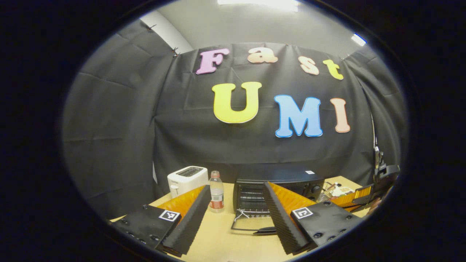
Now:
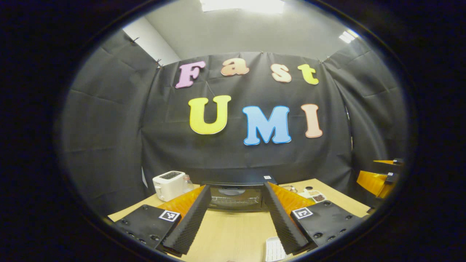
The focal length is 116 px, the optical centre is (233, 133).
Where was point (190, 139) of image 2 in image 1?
[212, 130]
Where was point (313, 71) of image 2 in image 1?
[337, 67]
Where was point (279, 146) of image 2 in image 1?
[311, 140]
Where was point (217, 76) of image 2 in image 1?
[243, 63]
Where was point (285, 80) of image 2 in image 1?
[314, 72]
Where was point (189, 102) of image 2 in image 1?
[213, 88]
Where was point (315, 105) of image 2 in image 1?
[342, 99]
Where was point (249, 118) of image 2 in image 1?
[282, 107]
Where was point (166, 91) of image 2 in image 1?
[186, 78]
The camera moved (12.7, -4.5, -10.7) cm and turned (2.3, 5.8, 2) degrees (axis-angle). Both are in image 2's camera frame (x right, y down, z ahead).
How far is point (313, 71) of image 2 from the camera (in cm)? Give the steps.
Same point in image 1: (337, 67)
Lens distortion: too large to triangulate
Estimated depth ≈ 85.5 cm
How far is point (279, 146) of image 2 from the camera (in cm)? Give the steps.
Same point in image 1: (311, 140)
Lens distortion: too large to triangulate
Estimated depth ≈ 83.5 cm
